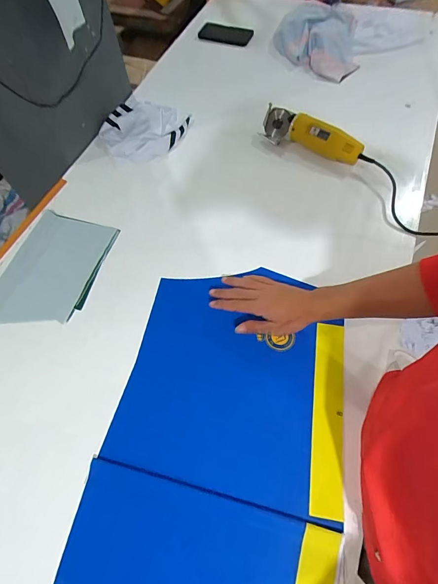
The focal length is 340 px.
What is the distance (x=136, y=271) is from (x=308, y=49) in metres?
0.818

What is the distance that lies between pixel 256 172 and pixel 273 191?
0.075 m

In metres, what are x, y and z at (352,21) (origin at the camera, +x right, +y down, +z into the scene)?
(0.396, -0.802, 1.005)

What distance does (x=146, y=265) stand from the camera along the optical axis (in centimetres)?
67.6

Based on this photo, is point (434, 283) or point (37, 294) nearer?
point (434, 283)

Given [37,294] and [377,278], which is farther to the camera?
[37,294]

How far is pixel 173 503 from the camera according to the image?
18.60 inches

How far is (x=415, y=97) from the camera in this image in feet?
3.758

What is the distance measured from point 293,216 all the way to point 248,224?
0.098 metres

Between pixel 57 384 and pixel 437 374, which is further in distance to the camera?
pixel 57 384

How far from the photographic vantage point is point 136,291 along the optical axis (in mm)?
651

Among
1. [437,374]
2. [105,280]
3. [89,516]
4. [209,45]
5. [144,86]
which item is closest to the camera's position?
[437,374]

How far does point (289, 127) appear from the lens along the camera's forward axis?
0.803m

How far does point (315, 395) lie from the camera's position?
546mm

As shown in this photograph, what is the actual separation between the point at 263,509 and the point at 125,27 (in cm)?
198.6

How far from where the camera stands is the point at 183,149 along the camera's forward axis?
2.692ft

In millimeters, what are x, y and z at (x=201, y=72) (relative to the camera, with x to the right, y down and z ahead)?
(-61, -762, 1176)

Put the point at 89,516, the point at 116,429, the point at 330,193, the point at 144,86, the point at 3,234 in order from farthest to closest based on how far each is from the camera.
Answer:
the point at 3,234 → the point at 144,86 → the point at 330,193 → the point at 116,429 → the point at 89,516

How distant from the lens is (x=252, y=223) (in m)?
0.712

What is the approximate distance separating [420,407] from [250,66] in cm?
108.7

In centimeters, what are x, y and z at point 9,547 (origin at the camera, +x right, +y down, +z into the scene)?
(-29.5, 35.9, 47.6)

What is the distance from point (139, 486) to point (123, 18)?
1896mm

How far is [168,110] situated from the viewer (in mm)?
869
